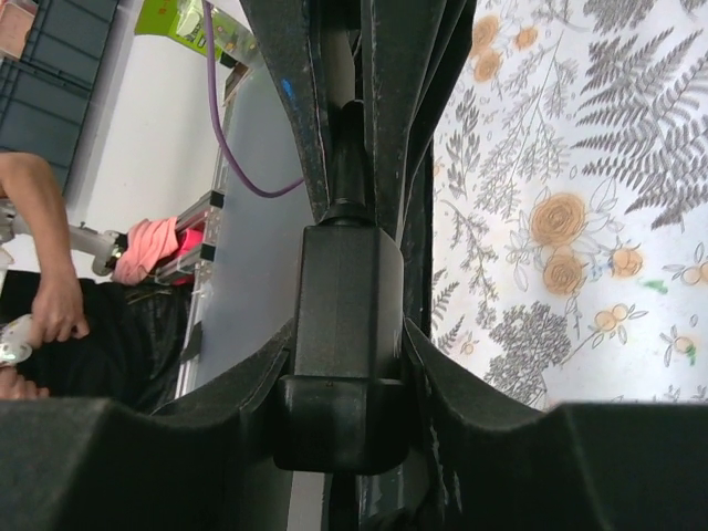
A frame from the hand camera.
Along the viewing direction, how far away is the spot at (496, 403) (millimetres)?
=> 76 mm
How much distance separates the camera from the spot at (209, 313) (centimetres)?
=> 78.9 cm
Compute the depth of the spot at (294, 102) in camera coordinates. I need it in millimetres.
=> 99 mm
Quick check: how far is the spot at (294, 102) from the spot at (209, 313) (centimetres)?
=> 74.3 cm
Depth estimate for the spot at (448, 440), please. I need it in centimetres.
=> 6.7 cm
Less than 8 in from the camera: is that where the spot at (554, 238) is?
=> No
